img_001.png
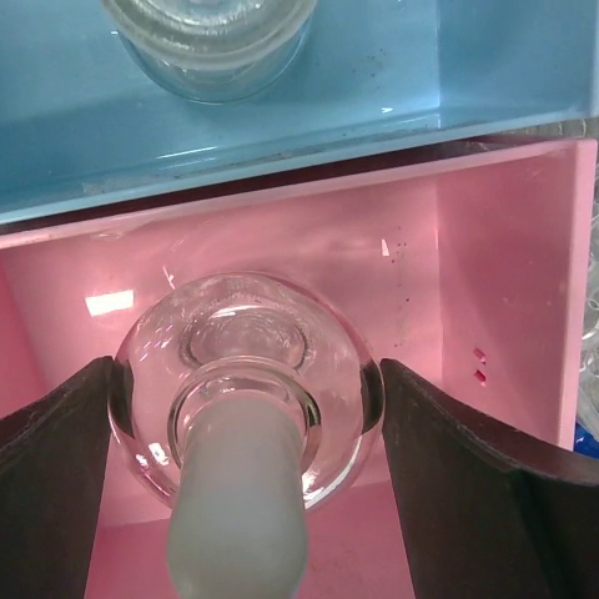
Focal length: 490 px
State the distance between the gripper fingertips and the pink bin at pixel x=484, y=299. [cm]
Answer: 7.6 cm
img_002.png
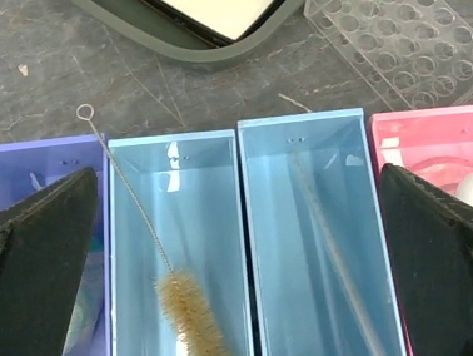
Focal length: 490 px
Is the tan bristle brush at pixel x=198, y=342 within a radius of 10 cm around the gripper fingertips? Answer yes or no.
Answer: no
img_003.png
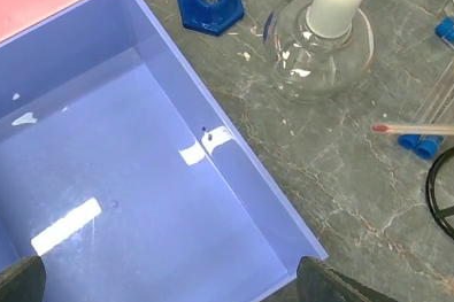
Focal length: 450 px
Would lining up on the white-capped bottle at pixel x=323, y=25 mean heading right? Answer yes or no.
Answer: yes
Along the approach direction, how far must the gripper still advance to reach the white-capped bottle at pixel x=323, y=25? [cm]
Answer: 19.2 cm
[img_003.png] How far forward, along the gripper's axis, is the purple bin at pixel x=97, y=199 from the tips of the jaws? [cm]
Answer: 14.1 cm
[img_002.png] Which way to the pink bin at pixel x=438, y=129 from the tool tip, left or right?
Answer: right
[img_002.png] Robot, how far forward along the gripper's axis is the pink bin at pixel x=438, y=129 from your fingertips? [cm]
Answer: 11.3 cm
